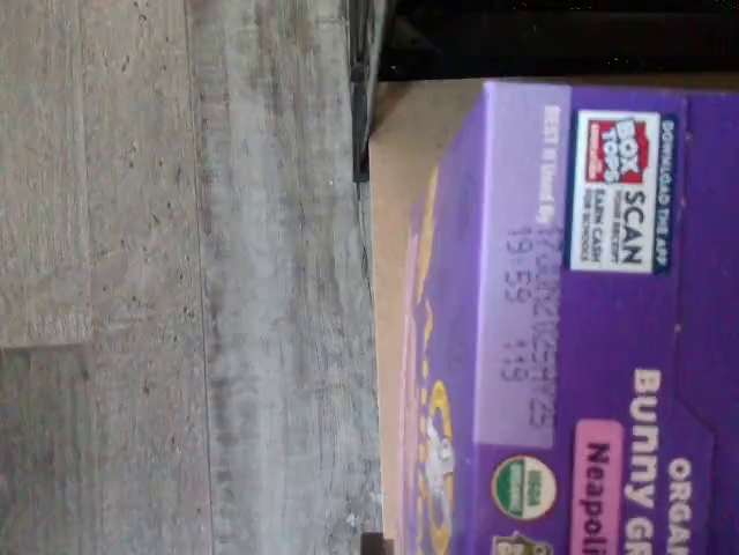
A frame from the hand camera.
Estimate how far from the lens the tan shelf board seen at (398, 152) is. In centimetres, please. About 30.8 cm from the camera.
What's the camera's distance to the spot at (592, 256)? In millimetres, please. About 107 mm from the camera.
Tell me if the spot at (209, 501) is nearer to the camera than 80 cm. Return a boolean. true
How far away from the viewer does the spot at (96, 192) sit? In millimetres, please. The camera is 370 mm from the spot at (96, 192).
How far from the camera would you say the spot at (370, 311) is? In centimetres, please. Depth: 38.0 cm.
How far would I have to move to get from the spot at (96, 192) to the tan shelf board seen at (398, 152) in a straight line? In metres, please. I'd say 0.170 m.
